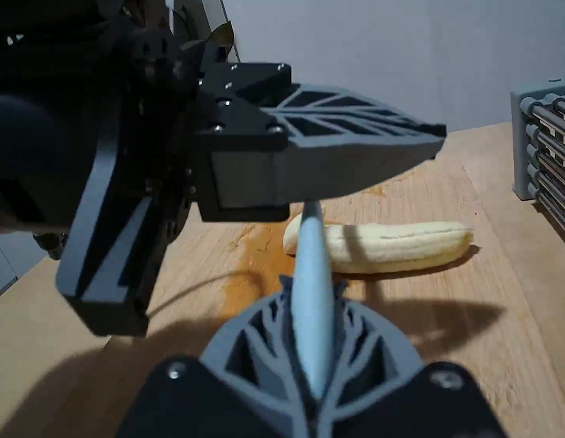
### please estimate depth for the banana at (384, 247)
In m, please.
0.228

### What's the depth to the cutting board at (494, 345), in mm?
168

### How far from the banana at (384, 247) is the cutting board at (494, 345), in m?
0.082

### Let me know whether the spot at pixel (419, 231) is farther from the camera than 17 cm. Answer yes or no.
Yes

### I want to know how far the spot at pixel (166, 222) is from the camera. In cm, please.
12.6

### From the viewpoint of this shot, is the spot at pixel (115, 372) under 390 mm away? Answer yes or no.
Yes

